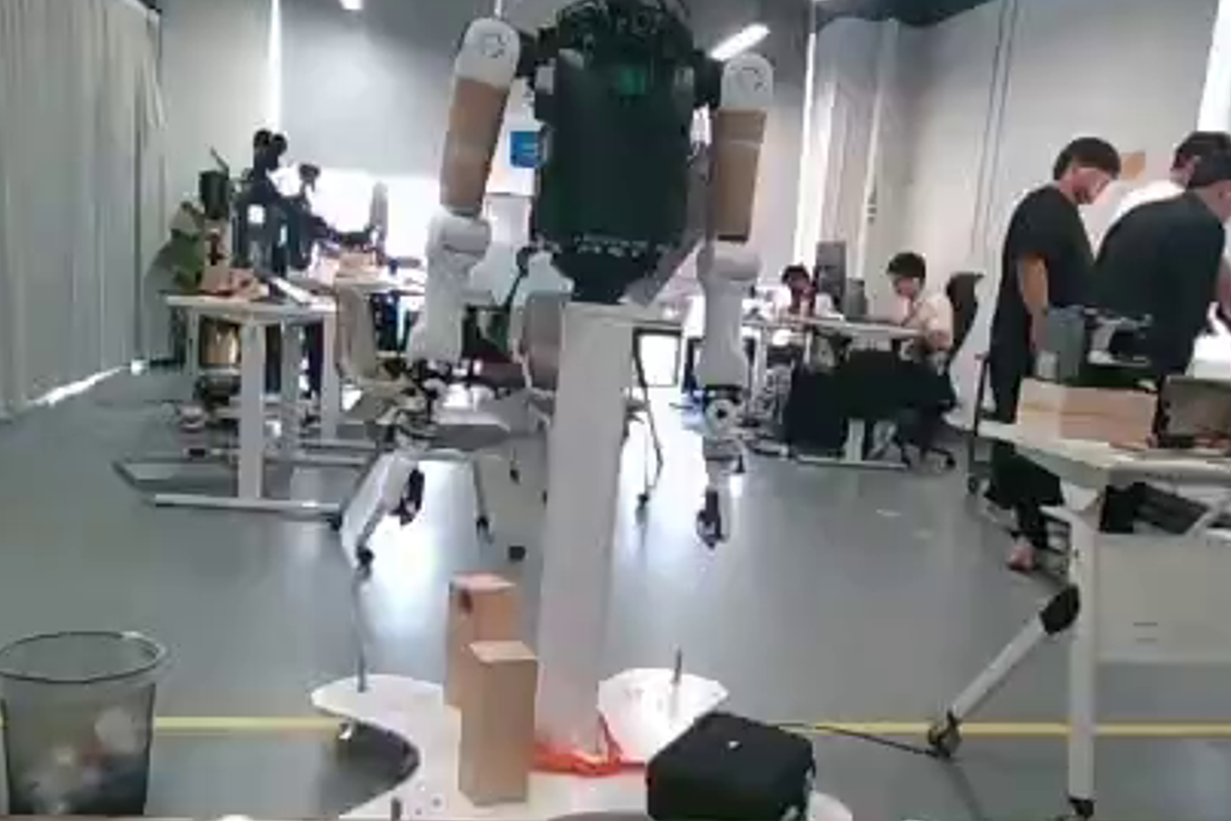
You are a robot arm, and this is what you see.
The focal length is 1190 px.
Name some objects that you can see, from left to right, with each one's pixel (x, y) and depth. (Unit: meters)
white table: [252, 318], 4.050 m
wooden block: [481, 605], 2.182 m
wooden block: [496, 752], 1.858 m
white table: [869, 337], 6.704 m
office chair: [920, 441], 6.940 m
cardboard box: [1073, 413], 2.309 m

